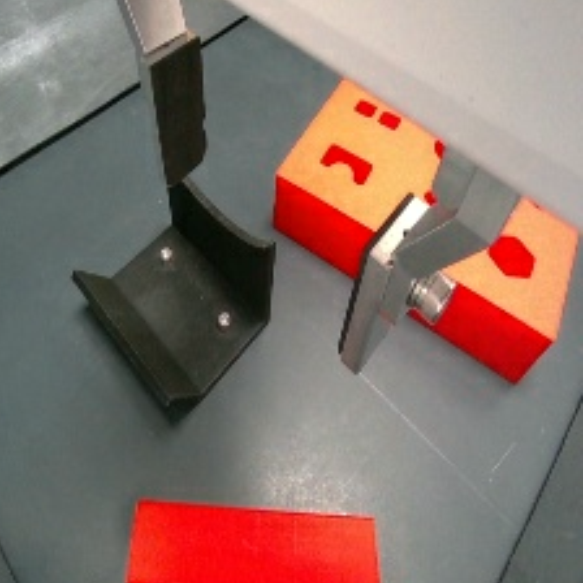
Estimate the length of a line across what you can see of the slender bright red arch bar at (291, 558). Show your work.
Real span ≈ 14.8 cm
Endpoints: (132, 546), (379, 565)
Apparent span = sqrt((379 - 132)^2 + (565 - 546)^2) = 248 px
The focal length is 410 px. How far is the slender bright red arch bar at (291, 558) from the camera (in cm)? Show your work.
Distance from the camera = focal length * real span / apparent span = 410 * 14.8 / 248 = 24.5 cm
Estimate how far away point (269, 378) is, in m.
0.321
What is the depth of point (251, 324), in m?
0.335
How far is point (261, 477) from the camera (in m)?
0.287
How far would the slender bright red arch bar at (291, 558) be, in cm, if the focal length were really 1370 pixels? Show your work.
Distance from the camera = focal length * real span / apparent span = 1370 * 14.8 / 248 = 81.8 cm
